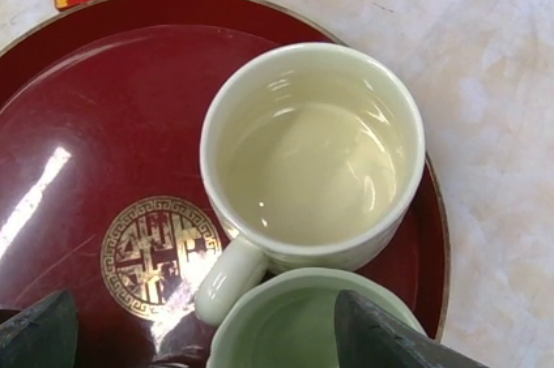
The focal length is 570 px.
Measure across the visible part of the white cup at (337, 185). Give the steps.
Real size ≈ 8.5 cm
Endpoints: (204, 181), (416, 188)
Apparent size = sqrt((416 - 204)^2 + (188 - 181)^2) = 212 px
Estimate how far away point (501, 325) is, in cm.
29.1
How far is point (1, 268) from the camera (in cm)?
33.6
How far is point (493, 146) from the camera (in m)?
0.304
